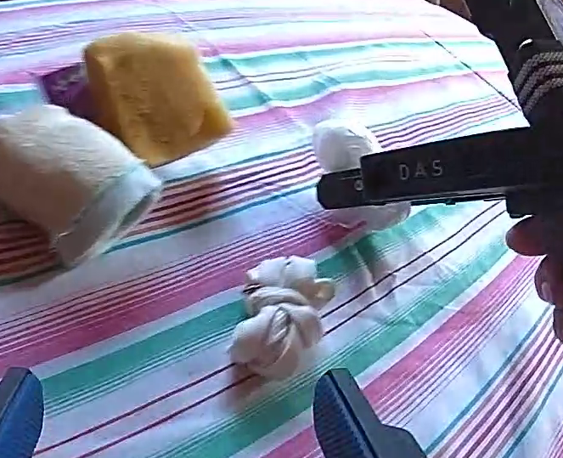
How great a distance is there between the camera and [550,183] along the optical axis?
6.25 inches

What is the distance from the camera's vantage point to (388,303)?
25.5 centimetres

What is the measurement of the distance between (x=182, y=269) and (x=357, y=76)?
275 mm

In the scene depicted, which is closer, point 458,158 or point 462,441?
point 458,158

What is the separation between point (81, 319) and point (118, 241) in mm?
45

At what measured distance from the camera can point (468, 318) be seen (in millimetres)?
268

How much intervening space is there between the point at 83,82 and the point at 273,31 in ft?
0.78

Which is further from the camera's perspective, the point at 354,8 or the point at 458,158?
the point at 354,8

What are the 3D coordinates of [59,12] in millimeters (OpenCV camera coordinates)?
(-166, -171, 354)

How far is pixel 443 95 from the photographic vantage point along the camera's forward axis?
1.560ft

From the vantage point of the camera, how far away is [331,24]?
0.50 m

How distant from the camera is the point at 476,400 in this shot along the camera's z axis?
9.03 inches

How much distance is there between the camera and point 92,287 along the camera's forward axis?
0.20 m

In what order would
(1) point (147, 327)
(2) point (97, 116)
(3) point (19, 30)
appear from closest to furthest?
(1) point (147, 327), (2) point (97, 116), (3) point (19, 30)

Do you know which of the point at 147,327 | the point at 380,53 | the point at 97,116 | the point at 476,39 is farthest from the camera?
the point at 476,39

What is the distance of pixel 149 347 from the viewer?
193 millimetres

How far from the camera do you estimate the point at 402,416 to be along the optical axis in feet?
0.69

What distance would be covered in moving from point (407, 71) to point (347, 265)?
0.944 feet

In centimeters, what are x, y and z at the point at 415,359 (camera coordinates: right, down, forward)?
(6.5, 6.0, 23.6)

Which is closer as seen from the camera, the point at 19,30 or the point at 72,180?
the point at 72,180

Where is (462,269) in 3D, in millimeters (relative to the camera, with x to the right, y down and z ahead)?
(108, 23, 296)

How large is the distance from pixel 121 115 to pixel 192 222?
62mm

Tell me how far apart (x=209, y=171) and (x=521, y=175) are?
0.17 metres
